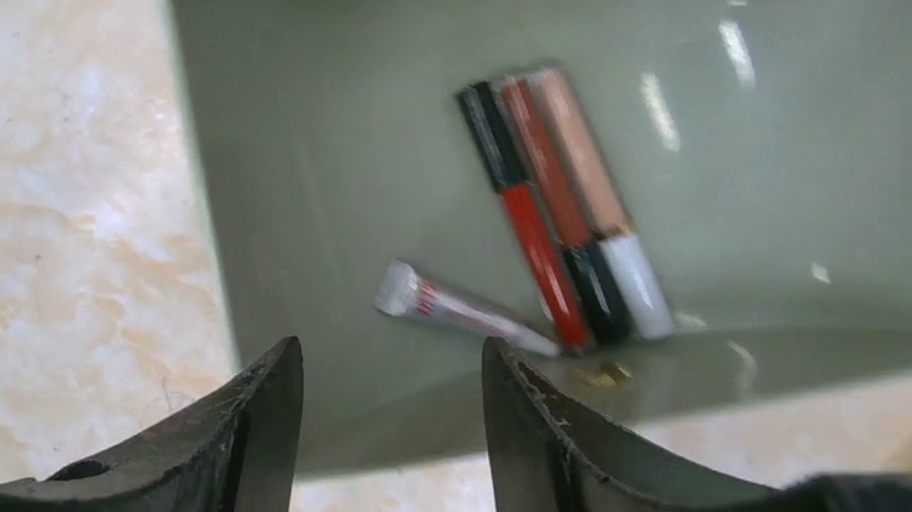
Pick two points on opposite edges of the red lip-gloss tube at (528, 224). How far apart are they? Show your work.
Actual size ≈ 10.5 cm
Endpoints: (470, 85), (581, 349)
Size in pixels = sqrt((581 - 470)^2 + (349 - 85)^2) = 286 px
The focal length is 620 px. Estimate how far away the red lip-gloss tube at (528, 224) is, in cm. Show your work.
Distance from the camera = focal length * actual size / size in pixels = 620 * 10.5 / 286 = 22.8 cm
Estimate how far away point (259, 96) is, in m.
0.180
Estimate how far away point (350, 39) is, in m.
0.220
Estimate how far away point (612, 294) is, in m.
0.226
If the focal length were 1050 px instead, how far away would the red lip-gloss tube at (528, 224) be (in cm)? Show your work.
Distance from the camera = focal length * actual size / size in pixels = 1050 * 10.5 / 286 = 38.5 cm
